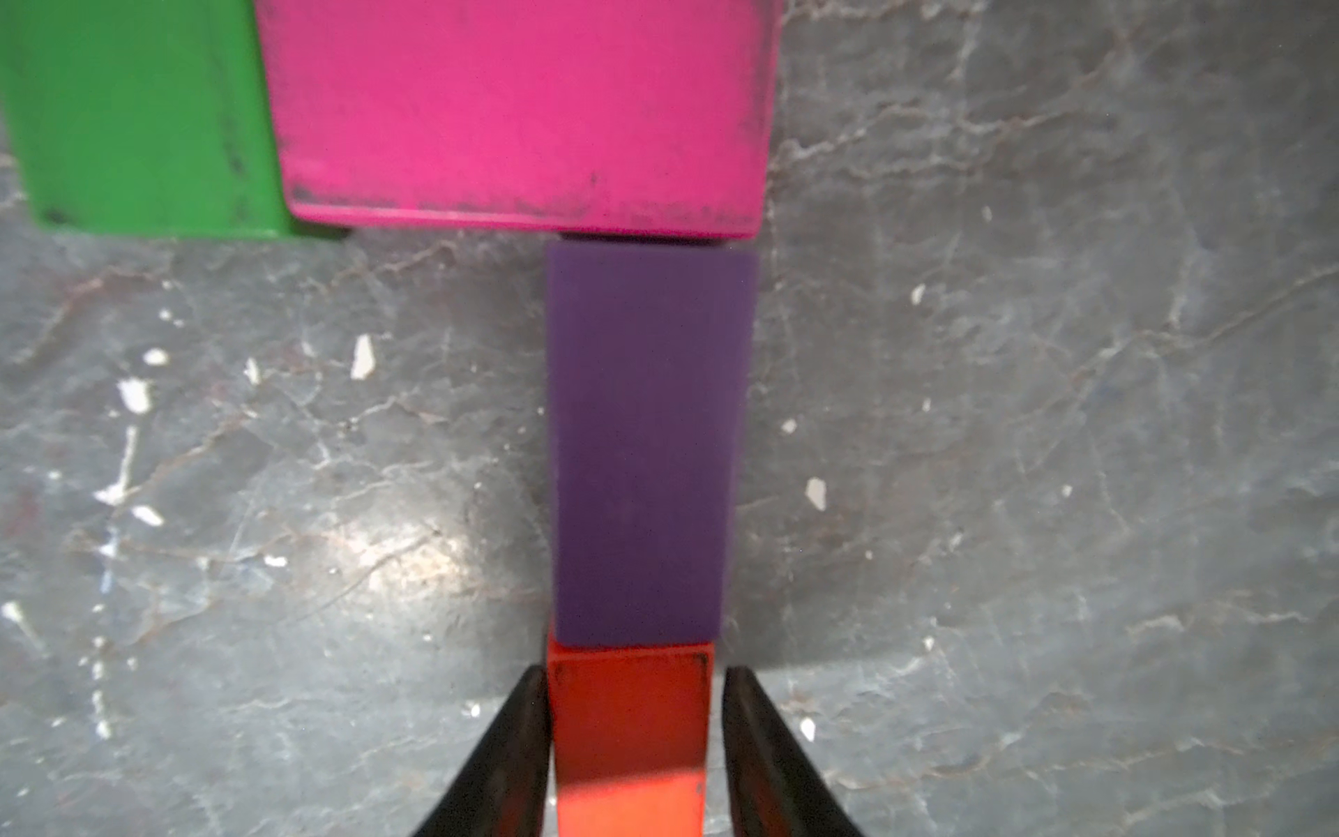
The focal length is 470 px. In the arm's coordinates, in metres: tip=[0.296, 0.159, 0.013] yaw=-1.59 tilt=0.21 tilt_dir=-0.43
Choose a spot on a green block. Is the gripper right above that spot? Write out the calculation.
Green block: pixel (132, 82)
Where the gripper would land: (648, 687)
Offset right in the image ≈ -0.060 m
Offset up in the image ≈ 0.094 m
Image right, in the arm's axes = (cos(yaw), sin(yaw)) = (cos(-1.59), sin(-1.59)) = (-0.019, -1.000)
Image up, in the arm's axes = (-sin(yaw), cos(yaw)) = (1.000, -0.019)
Move = offset right * image right + offset up * image up = -0.060 * (-0.019, -1.000) + 0.094 * (1.000, -0.019) = (0.095, 0.058) m
New position = tip + move = (0.296, 0.159) + (0.095, 0.058) = (0.391, 0.217) m
Distance to move = sqrt(0.095^2 + 0.058^2) = 0.111 m
Lined up (within 0.02 m)? 0.111 >= 0.02, so no
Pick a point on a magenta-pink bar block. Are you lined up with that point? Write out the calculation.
Magenta-pink bar block: pixel (523, 114)
Where the gripper would land: (648, 687)
Offset right in the image ≈ -0.017 m
Offset up in the image ≈ 0.093 m
Image right, in the arm's axes = (cos(yaw), sin(yaw)) = (cos(-1.59), sin(-1.59)) = (-0.019, -1.000)
Image up, in the arm's axes = (-sin(yaw), cos(yaw)) = (1.000, -0.019)
Move = offset right * image right + offset up * image up = -0.017 * (-0.019, -1.000) + 0.093 * (1.000, -0.019) = (0.093, 0.015) m
New position = tip + move = (0.296, 0.159) + (0.093, 0.015) = (0.389, 0.174) m
Distance to move = sqrt(0.093^2 + 0.015^2) = 0.094 m
Lined up (within 0.02 m)? 0.094 >= 0.02, so no
